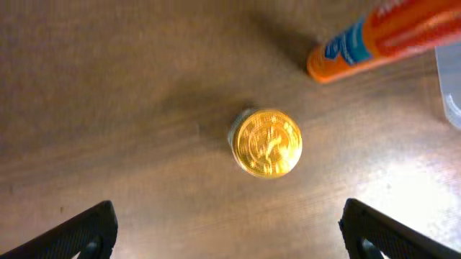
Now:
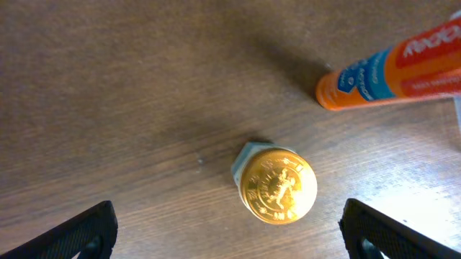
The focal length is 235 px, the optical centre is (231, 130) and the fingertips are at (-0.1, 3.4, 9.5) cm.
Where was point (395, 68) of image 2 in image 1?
[371, 29]
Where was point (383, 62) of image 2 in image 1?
[361, 26]
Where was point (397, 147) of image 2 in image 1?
[384, 117]
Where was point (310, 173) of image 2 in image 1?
[296, 130]
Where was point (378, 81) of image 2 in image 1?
[357, 44]
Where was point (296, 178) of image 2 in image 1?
[283, 136]
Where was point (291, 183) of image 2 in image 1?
[278, 140]
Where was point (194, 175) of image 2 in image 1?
[192, 141]
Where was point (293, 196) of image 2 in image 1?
[280, 152]
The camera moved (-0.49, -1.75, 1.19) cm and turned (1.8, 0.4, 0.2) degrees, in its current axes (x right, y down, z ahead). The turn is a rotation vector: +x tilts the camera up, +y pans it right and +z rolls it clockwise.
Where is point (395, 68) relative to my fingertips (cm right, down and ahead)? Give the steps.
In image 1: (371, 29)
Lens distortion: small
Without the rotation = (371, 29) rotated by (-1.8, -0.4, -0.2) degrees = (367, 38)
Parallax in y = 38 - 68 = -30 px
Pixels from centre = 38 - 130 = -92 px
Depth = (focal length * move down - pixels from centre * move ahead) / parallax = (235 * (-1.75) - (-92) * 1.19) / (-30) = (-411.25 - (-109.48)) / (-30) = -301.77 / (-30) = 10.1 cm
Right of the camera ≈ 7.2 cm
Down from the camera ≈ -2.7 cm
Offset = (right, down, depth) - fingertips = (7.2, -2.7, 10.1) - (-0.1, 3.4, 9.5) = (7.3, -6.1, 0.6) cm
Is that point where the fingertips would close? no
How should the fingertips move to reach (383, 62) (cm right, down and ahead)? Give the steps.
In image 1: (361, 26)
Lens distortion: small
Without the rotation = (361, 26) rotated by (-1.8, -0.4, -0.2) degrees = (357, 35)
Parallax in y = 35 - 62 = -27 px
Pixels from centre = 35 - 130 = -95 px
Depth = (focal length * move down - pixels from centre * move ahead) / parallax = (235 * (-1.75) - (-95) * 1.19) / (-27) = (-411.25 - (-113.05)) / (-27) = -298.2 / (-27) = 11.0 cm
Right of the camera = (x - centre x) * depth / focal length = (383 - 231) * 11.0 / 235 = 7.1 cm
Down from the camera = (y - centre y) * depth / focal length = (62 - 130) * 11.0 / 235 = -3.2 cm
Offset = (right, down, depth) - fingertips = (7.1, -3.2, 11.0) - (-0.1, 3.4, 9.5) = (7.2, -6.6, 1.5) cm
Is that point where the fingertips would close? no
